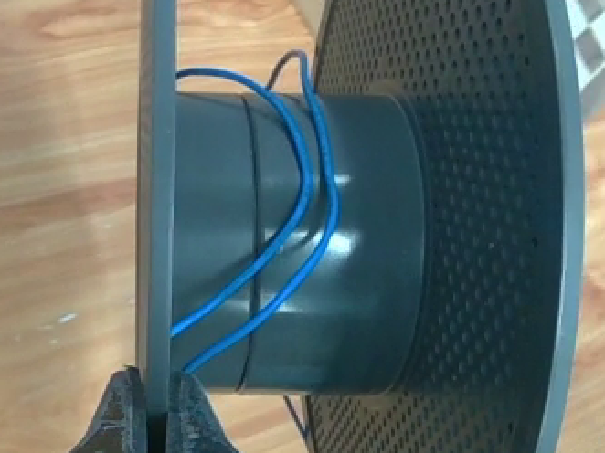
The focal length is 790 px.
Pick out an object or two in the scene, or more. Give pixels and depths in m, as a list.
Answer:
- spool (373, 218): 0.177 m

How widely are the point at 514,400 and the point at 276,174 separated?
68 millimetres

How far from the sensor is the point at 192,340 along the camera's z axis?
167 millimetres

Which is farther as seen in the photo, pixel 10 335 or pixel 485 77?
pixel 10 335

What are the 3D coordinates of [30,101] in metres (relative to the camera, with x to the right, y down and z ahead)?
(-0.136, -0.063, 0.386)

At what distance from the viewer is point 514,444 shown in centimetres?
13.9

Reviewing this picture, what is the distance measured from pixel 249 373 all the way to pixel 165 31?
0.288 ft

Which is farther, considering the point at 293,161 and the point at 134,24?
the point at 134,24

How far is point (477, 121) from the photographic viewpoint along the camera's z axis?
159 mm

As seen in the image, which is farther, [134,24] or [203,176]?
[134,24]

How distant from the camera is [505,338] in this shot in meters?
0.145

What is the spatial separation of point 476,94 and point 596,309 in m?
0.526

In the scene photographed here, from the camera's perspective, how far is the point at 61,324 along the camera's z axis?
370mm

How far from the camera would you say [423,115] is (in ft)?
0.590

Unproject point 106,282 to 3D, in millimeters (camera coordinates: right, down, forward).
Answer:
(-99, 28, 391)

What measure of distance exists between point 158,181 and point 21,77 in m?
0.303

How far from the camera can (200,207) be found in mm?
167

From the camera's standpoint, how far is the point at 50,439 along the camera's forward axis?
35.3 centimetres
